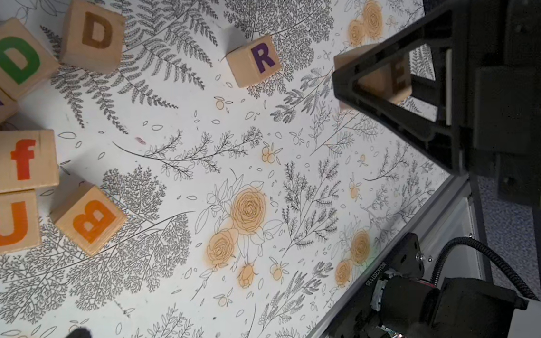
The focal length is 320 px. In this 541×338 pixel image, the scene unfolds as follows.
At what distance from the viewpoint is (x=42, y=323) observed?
192mm

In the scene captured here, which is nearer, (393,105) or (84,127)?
(393,105)

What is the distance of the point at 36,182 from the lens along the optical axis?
16.3 centimetres

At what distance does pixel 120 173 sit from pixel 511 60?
217 millimetres

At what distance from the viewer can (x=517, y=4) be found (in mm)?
96

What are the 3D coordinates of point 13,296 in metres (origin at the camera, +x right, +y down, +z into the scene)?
(-0.155, 0.072, 0.182)

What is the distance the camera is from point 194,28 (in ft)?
0.825

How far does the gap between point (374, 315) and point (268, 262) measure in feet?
0.595

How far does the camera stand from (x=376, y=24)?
0.416 meters

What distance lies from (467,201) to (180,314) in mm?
566

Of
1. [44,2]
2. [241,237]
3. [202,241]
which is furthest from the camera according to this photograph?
[241,237]

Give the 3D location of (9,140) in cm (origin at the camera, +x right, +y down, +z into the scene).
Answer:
(-13.5, -1.4, 15.4)

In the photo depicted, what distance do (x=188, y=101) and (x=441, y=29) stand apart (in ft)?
0.595

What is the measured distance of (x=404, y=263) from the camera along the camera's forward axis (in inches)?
18.21

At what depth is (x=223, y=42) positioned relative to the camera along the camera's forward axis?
269 millimetres

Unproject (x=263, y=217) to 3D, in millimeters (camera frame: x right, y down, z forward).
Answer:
(-7, 43, 308)

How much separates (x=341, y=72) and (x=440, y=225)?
1.528 ft

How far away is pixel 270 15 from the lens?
0.302 metres

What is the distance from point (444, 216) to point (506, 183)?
1.634 feet

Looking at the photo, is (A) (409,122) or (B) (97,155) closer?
(A) (409,122)

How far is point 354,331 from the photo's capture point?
394mm

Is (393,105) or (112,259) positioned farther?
(112,259)

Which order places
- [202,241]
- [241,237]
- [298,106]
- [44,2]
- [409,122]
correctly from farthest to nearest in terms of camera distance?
1. [298,106]
2. [241,237]
3. [202,241]
4. [44,2]
5. [409,122]
